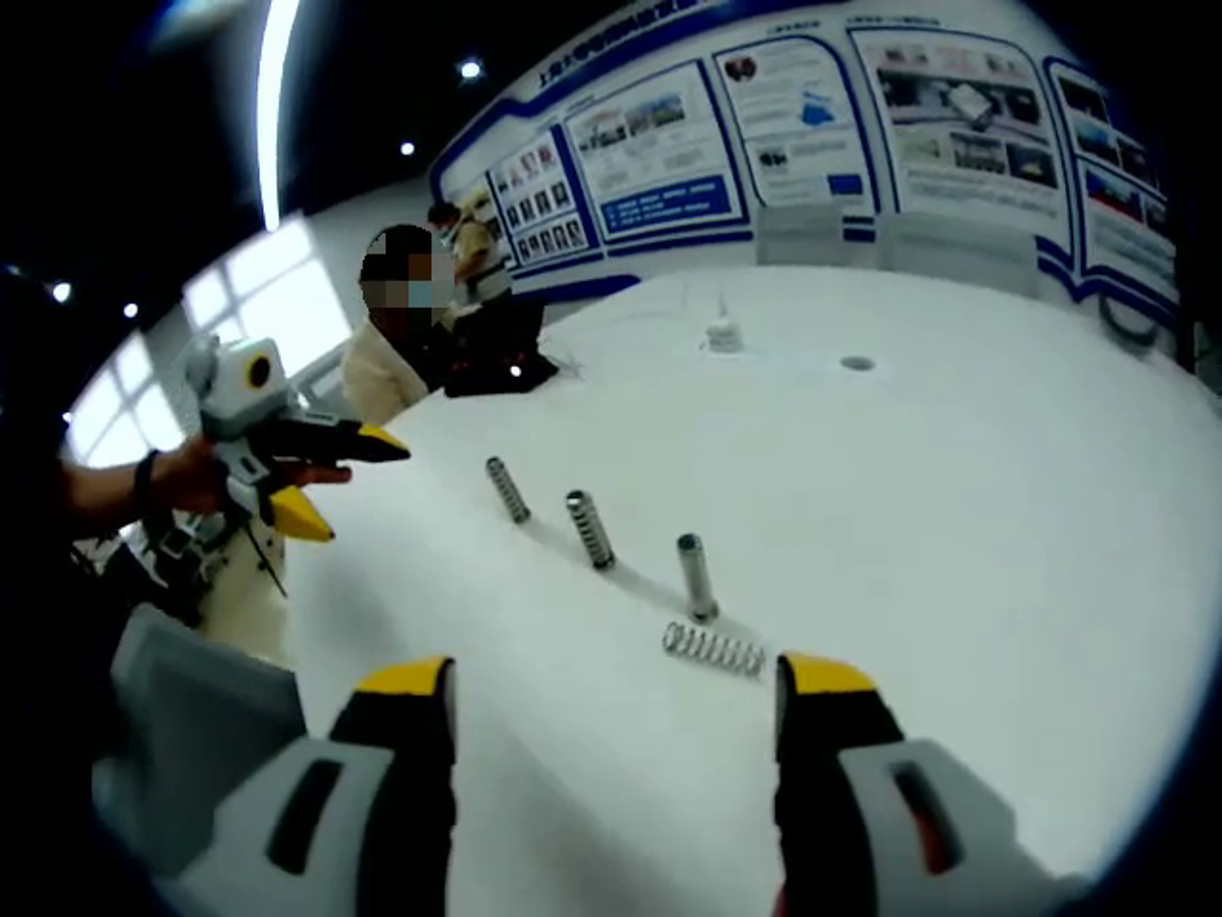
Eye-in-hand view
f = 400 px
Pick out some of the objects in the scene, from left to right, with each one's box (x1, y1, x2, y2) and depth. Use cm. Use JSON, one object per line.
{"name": "gray chair", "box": [292, 348, 357, 418], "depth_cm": 94.5}
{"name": "black laptop", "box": [445, 294, 558, 397], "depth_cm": 58.6}
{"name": "metal cylinder", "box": [487, 457, 531, 523], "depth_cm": 30.4}
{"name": "wall poster", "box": [489, 132, 590, 266], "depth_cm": 264.9}
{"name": "metal cylinder", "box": [565, 489, 615, 569], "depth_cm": 22.5}
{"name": "wall poster", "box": [565, 61, 743, 241], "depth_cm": 186.7}
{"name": "metal spring", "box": [663, 623, 768, 678], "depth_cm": 17.6}
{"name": "metal cylinder", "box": [676, 533, 718, 623], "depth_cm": 19.6}
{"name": "gray chair", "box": [756, 206, 861, 266], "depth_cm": 152.6}

